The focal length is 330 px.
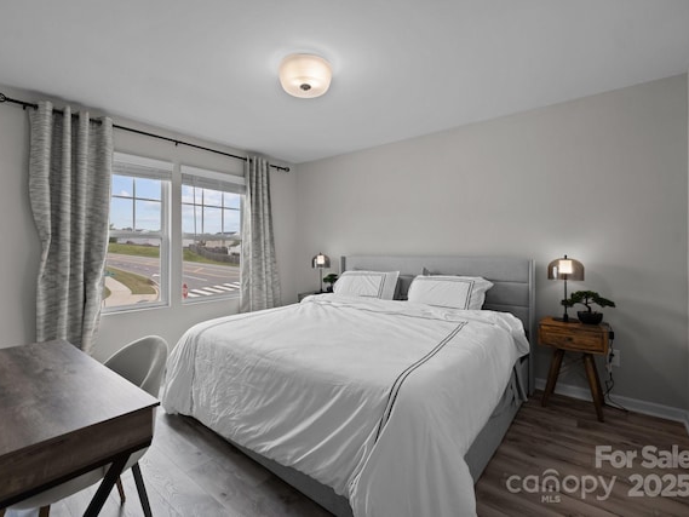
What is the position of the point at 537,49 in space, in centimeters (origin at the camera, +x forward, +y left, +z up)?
(214, -120, 132)

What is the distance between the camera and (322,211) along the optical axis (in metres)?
4.62

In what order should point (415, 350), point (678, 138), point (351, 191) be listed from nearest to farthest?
point (415, 350), point (678, 138), point (351, 191)

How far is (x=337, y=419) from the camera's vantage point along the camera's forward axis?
1469 millimetres

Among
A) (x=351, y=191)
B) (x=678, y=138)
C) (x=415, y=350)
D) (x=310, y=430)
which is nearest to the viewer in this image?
(x=310, y=430)

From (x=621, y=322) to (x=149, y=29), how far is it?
3.86 metres

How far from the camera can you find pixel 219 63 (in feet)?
7.34

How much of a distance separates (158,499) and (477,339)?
1.93 m

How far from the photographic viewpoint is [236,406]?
1888 millimetres

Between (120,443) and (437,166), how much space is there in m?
3.47

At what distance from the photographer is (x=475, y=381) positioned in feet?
5.62

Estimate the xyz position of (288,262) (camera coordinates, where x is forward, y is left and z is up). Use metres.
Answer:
(4.81, 0.82, -0.05)

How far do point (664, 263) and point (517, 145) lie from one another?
4.72 feet

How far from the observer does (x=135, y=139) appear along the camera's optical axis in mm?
3190

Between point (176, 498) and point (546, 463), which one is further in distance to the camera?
point (546, 463)

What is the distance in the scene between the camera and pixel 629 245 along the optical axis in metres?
2.66

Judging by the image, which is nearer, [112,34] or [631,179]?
[112,34]

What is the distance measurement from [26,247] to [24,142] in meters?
0.84

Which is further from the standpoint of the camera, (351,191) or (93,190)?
(351,191)

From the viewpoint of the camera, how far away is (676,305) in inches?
98.7

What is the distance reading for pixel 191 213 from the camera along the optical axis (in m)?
3.71

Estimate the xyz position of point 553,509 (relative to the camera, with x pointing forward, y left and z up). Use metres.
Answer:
(1.63, -1.00, -1.20)

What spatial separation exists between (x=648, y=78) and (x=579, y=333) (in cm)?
194
